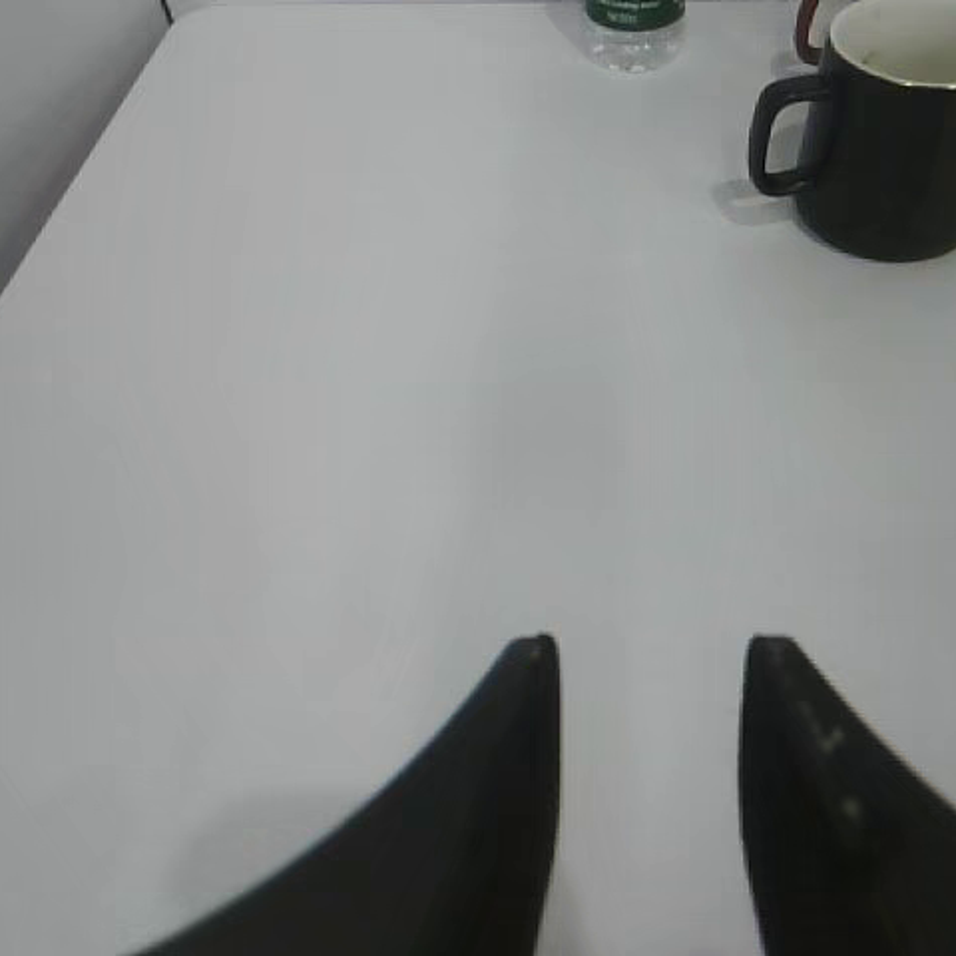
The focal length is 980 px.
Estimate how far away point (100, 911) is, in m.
0.267
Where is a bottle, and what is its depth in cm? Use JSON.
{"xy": [636, 34], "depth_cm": 54.7}
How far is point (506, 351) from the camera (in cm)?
41.1
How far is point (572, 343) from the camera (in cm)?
41.4
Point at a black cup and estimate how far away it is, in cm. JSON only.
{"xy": [911, 94], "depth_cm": 39.9}
